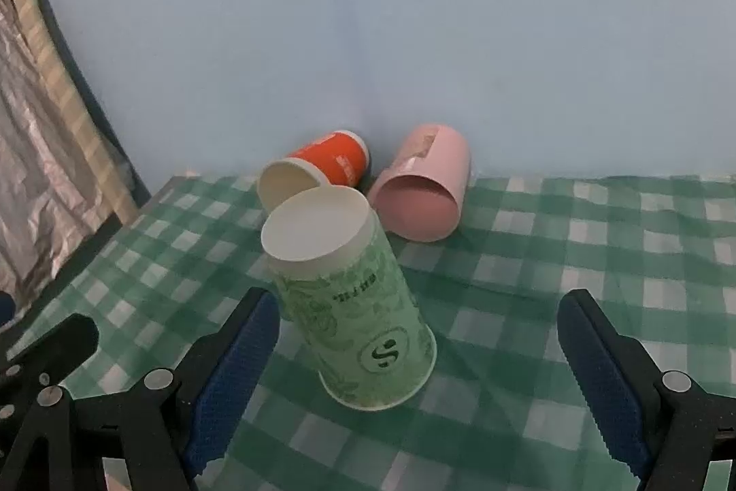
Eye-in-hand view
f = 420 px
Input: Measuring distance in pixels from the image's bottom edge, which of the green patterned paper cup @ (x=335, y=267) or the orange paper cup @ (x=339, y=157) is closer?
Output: the green patterned paper cup
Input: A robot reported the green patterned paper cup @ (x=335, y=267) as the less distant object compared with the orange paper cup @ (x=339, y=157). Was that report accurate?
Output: yes
